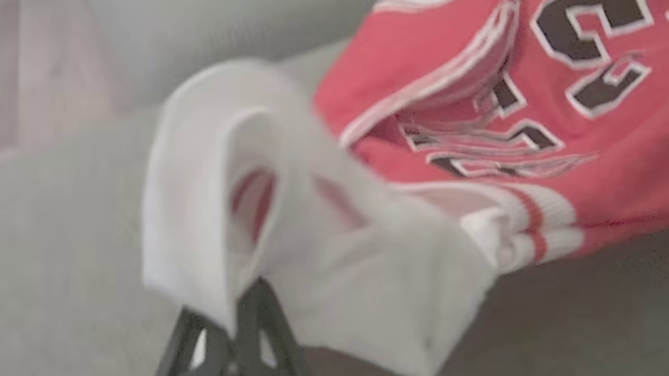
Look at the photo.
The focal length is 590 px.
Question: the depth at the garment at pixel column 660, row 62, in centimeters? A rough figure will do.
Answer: 24 cm.

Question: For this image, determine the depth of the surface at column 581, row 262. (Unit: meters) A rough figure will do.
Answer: 0.21 m.

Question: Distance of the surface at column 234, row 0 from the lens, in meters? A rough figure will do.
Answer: 0.59 m.

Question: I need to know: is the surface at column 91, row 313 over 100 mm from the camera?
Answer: Yes.

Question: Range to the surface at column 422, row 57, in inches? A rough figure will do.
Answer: 12 in.

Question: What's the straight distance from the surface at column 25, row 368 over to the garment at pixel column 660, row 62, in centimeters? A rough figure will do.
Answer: 26 cm.

